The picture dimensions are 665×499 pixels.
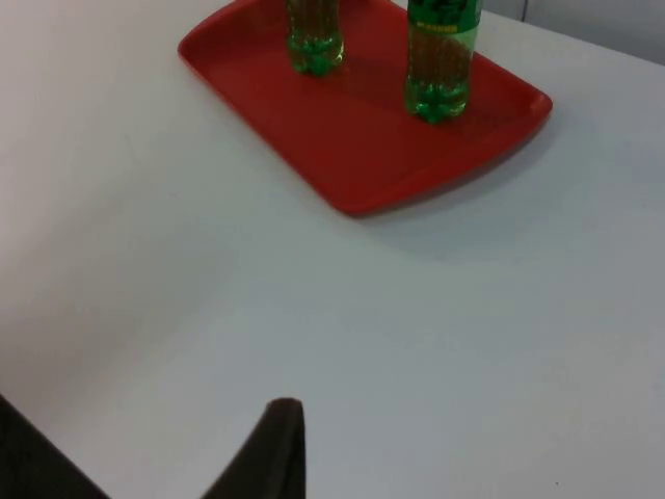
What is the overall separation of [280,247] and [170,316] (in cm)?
10.6

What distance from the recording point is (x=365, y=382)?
443 millimetres

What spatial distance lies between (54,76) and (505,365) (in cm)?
58.8

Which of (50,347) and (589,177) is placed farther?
(589,177)

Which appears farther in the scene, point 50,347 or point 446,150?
point 446,150

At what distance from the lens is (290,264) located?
1.705ft

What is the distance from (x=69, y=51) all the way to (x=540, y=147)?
549mm

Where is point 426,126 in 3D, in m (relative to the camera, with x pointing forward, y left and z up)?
(0.627, -0.094, 0.140)

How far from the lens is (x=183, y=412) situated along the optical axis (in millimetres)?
435

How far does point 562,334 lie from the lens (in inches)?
18.25

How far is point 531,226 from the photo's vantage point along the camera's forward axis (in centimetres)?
53.7

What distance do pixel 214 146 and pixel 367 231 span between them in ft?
0.628

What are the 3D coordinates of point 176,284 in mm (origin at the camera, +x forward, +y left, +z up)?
(512, 125, -13)

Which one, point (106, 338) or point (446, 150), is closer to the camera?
point (106, 338)

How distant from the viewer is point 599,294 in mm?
486

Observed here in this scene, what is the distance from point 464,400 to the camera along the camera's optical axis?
43.1cm

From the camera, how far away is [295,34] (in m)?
0.669

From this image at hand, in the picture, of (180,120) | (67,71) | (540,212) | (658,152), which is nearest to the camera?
(540,212)

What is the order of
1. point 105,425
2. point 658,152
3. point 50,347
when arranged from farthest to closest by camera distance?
point 658,152 > point 50,347 > point 105,425

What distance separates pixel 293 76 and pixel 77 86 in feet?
0.784

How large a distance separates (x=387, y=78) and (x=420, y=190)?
196 millimetres

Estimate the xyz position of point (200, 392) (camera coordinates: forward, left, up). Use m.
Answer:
(0.445, 0.092, -0.087)

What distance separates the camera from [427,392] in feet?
1.432
